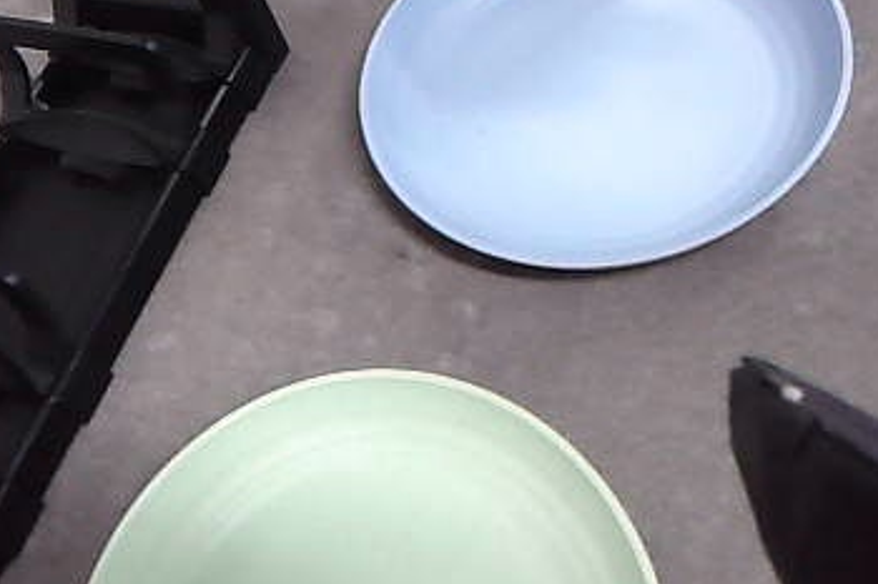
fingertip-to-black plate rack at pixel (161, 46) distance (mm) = 399
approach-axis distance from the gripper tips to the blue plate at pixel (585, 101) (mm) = 355
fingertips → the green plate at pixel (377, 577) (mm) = 31
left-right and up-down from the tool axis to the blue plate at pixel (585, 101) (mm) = 101 right; 71 down
